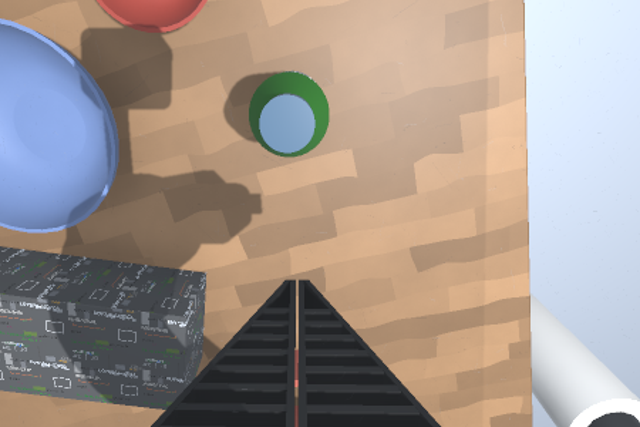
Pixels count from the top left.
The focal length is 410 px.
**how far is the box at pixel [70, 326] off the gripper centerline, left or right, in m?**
Probably 0.188 meters left.

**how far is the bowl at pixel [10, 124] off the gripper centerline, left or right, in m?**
Probably 0.245 meters left.

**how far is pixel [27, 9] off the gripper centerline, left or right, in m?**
Probably 0.210 meters left.

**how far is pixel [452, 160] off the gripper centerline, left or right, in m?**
Probably 0.135 meters right.

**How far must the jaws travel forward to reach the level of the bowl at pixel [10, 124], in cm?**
24.2 centimeters or so.

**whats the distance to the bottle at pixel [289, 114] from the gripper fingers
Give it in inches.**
My estimate: 4.7 inches.

